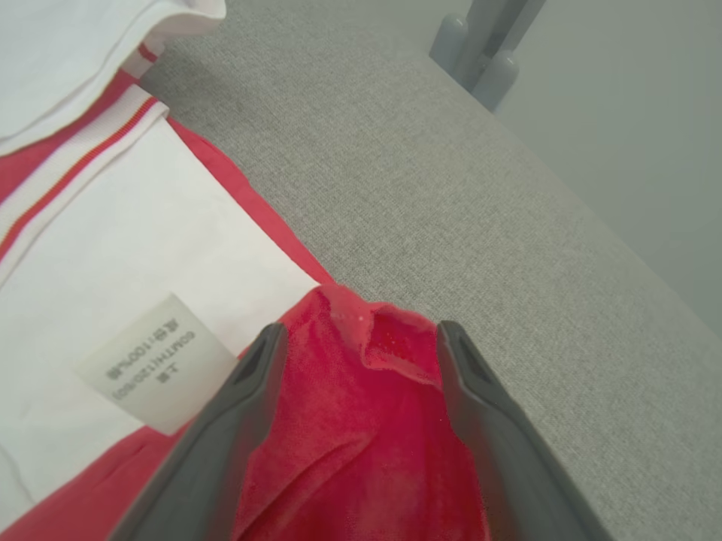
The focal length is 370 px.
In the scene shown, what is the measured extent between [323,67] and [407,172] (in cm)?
7.9

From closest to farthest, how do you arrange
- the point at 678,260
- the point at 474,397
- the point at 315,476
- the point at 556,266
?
the point at 474,397, the point at 315,476, the point at 556,266, the point at 678,260

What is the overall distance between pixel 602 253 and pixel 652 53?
0.284 m

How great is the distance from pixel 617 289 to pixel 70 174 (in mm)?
256

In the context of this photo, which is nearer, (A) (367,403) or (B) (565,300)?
(A) (367,403)

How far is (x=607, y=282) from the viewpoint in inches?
7.90

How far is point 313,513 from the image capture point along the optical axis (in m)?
0.105

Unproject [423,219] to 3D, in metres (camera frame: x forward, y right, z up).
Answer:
(0.184, 0.030, 0.024)

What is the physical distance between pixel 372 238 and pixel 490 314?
65 millimetres

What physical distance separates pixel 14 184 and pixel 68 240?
1.05 inches

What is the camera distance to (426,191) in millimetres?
192

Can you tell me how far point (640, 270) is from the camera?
0.715ft

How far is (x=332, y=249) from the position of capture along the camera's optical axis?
163 mm

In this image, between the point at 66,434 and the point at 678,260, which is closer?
the point at 66,434

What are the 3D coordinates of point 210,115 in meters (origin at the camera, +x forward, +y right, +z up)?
(0.178, -0.070, 0.072)

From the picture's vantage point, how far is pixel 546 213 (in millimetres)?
212

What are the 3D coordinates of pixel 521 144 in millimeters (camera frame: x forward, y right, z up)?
(234, 98, 77)

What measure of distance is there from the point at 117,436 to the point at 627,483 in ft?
0.653

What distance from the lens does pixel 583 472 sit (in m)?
0.150

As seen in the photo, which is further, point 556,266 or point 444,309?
point 556,266

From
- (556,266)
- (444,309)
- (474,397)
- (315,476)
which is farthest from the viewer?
(556,266)

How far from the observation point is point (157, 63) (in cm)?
18.5

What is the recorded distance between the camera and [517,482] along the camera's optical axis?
0.062 m
